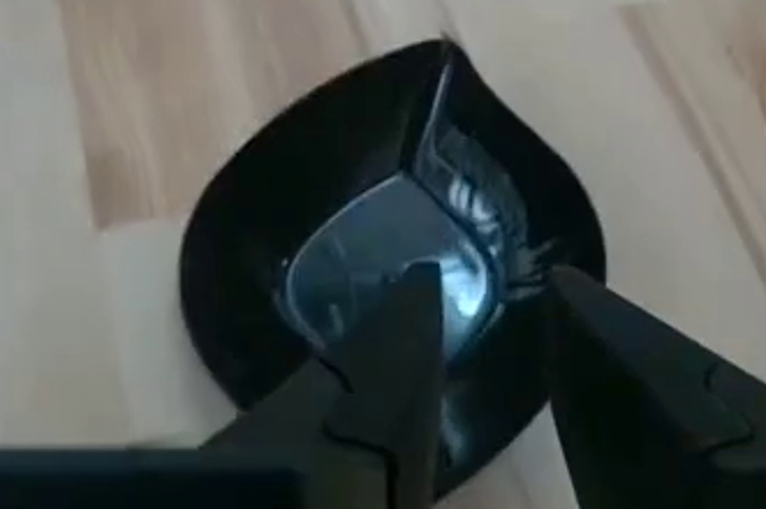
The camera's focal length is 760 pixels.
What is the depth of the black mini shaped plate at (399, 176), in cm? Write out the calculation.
True size ≈ 8.2 cm
Edges: (261, 133), (529, 421)
Size in pixels = √((529 − 261)² + (421 − 133)²) = 393 px
Distance = focal length × true size ÷ size in pixels = 760 × 8.2 ÷ 393 = 15.9 cm
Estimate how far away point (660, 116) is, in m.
0.213
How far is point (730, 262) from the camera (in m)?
0.197
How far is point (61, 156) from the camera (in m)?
0.190
